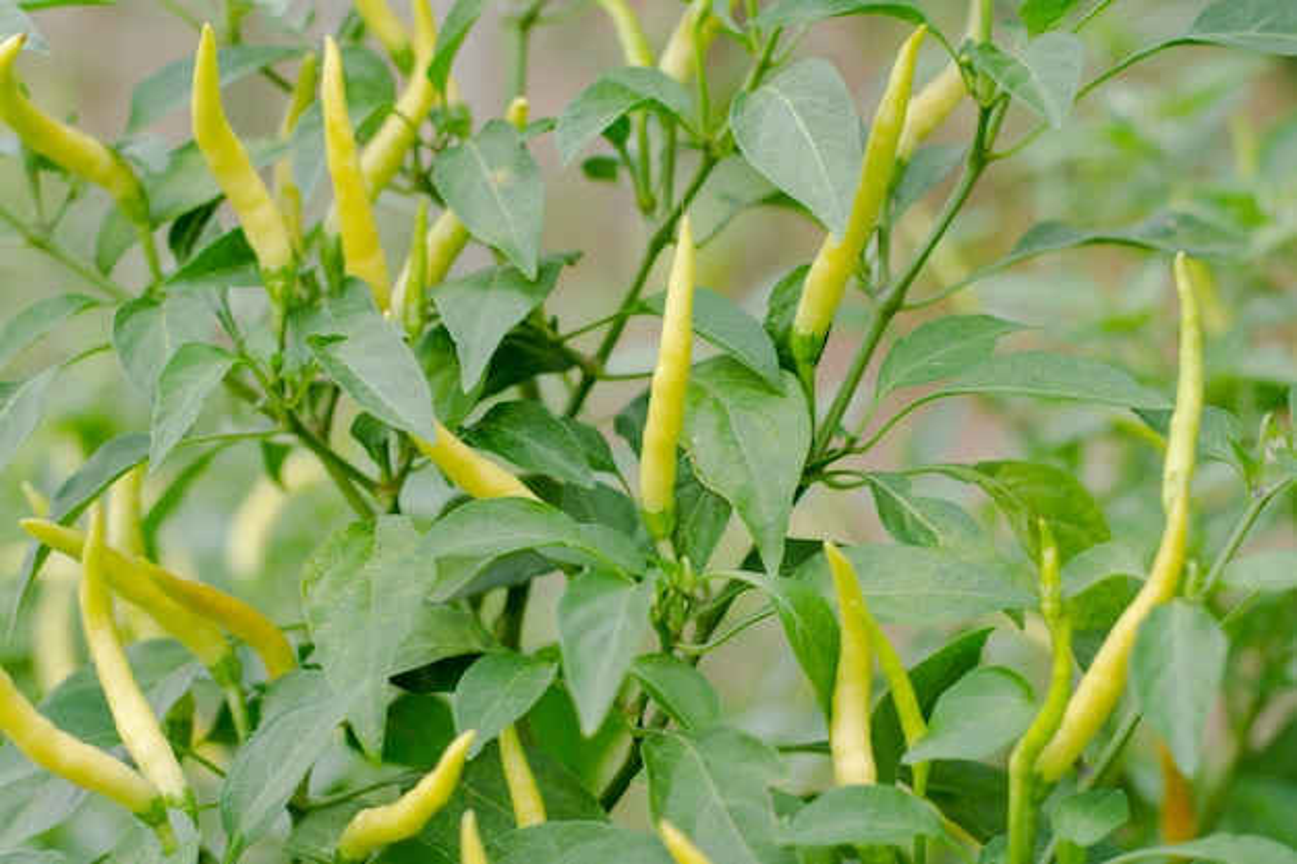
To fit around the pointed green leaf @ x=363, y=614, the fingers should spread 2.4 cm.
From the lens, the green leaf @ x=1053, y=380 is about 52.8 cm away.
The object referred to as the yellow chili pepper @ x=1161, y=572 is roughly 10.1 cm long.
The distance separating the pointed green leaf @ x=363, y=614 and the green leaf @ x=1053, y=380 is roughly 15.4 cm.
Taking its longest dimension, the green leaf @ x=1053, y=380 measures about 5.1 cm.
